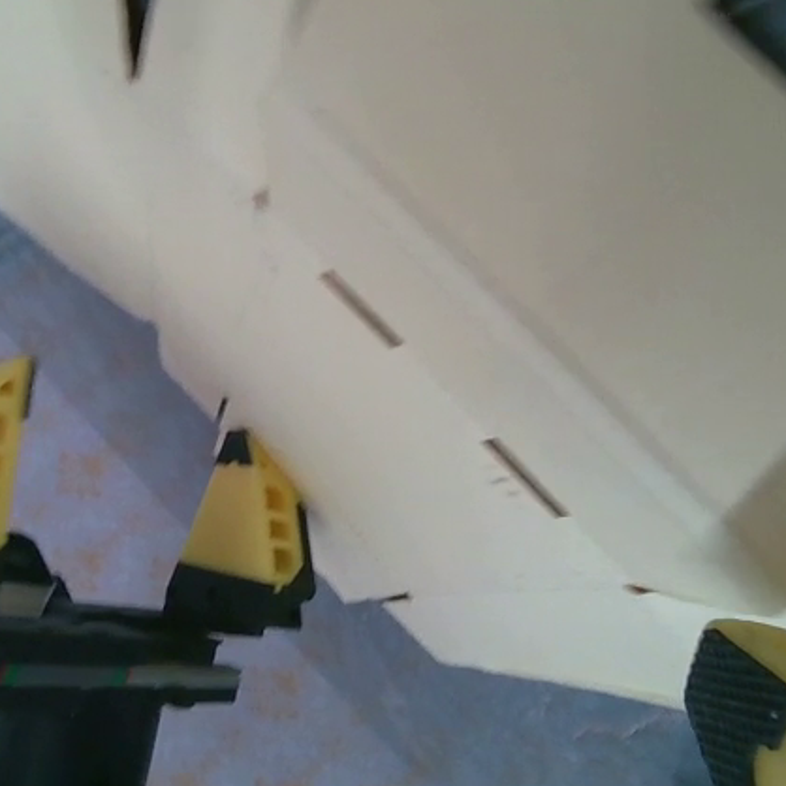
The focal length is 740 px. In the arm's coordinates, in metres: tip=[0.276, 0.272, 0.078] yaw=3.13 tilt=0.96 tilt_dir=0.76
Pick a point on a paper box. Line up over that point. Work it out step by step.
Paper box: pixel (503, 211)
Spot straight below the gripper: (604, 362)
Error right in the picture ≈ -0.024 m
Error up in the picture ≈ 0.015 m
Picture right, in the arm's axes = (cos(yaw), sin(yaw)) = (cos(3.13), sin(3.13)) = (-1.000, 0.012)
Picture up, in the arm's axes = (-sin(yaw), cos(yaw)) = (-0.012, -1.000)
Move = error right * picture right + error up * picture up = -0.024 * (-1.000, 0.012) + 0.015 * (-0.012, -1.000) = (0.024, -0.015) m
Goal = tip + move = (0.276, 0.272) + (0.024, -0.015) = (0.300, 0.257) m
Length of the move = sqrt(0.024^2 + (-0.015)^2) = 0.028 m
Lined up to begin with (within 0.02 m)? 0.028 >= 0.02, so no
